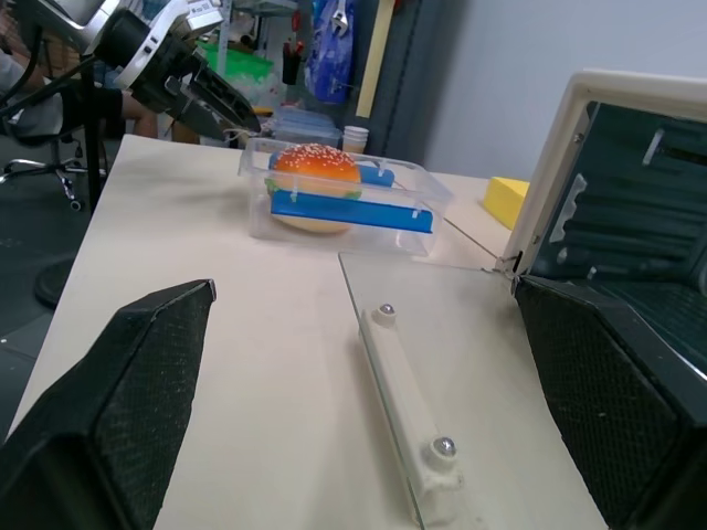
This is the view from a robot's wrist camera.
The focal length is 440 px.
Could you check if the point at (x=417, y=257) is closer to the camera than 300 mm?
no
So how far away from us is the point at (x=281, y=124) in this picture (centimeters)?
From where the picture was taken, the point at (x=281, y=124) is about 120.7 cm away.
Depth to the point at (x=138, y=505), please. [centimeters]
The depth of the point at (x=138, y=505) is 6.4 cm.
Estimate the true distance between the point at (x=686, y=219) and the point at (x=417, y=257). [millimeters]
From the point at (x=686, y=219) to the point at (x=417, y=257) it is 227 mm.
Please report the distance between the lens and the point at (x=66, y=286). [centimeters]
The distance between the lens and the point at (x=66, y=286) is 27.1 cm.
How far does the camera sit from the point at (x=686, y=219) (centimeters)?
The point at (x=686, y=219) is at a depth of 35.4 cm.
